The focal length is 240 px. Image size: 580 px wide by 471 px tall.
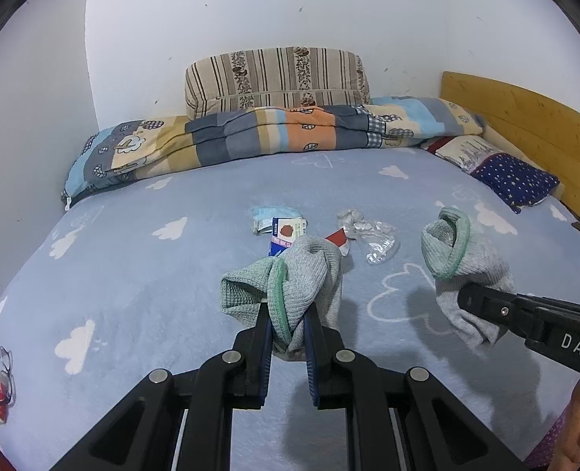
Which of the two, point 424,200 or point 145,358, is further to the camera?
point 424,200

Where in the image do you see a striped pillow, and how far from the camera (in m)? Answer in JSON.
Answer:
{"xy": [274, 77], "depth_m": 0.827}

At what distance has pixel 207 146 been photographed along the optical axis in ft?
2.370

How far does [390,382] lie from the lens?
2.56 inches

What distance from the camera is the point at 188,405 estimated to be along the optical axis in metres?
0.061

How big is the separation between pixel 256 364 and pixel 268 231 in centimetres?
34.1

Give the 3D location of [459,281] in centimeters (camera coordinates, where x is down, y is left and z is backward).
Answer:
(2.6, -10.4, -11.9)

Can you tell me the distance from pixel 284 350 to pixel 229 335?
167 millimetres

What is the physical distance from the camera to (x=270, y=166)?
68.1cm

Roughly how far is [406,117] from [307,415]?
0.933 m

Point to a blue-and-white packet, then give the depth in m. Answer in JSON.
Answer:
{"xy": [287, 233], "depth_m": 0.312}

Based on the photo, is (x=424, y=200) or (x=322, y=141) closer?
(x=424, y=200)

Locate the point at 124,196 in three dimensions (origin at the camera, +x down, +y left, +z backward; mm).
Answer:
(-132, 529, -633)

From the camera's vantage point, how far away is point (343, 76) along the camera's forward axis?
0.831m

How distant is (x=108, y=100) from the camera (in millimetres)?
796

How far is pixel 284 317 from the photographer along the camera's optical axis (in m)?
0.104

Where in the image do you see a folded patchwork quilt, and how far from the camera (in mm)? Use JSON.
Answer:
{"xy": [274, 139], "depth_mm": 736}

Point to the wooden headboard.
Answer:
(532,120)

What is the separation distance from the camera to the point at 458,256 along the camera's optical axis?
0.109m

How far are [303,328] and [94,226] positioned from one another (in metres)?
0.672

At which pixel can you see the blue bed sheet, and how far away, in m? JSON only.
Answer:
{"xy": [133, 284], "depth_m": 0.320}

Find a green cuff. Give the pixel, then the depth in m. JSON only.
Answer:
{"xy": [277, 297], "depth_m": 0.106}
